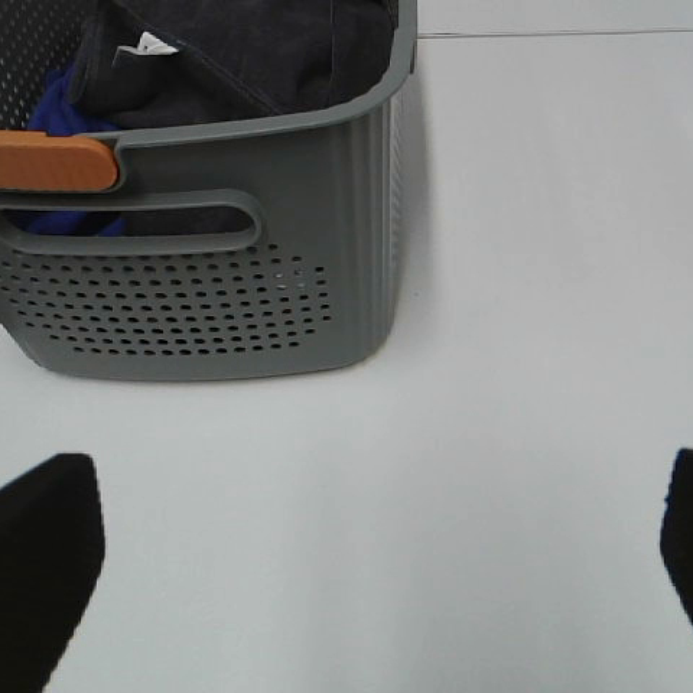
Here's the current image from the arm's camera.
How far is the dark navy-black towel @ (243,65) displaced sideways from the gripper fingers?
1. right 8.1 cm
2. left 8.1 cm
2. left 8.1 cm
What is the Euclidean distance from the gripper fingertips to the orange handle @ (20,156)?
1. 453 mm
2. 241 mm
2. 241 mm
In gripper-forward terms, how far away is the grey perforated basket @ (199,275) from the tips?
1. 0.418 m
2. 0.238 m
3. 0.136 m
2. 0.238 m
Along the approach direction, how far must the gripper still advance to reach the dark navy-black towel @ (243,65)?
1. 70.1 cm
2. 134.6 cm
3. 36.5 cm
3. 36.5 cm
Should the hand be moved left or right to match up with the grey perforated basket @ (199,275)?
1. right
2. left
2. left
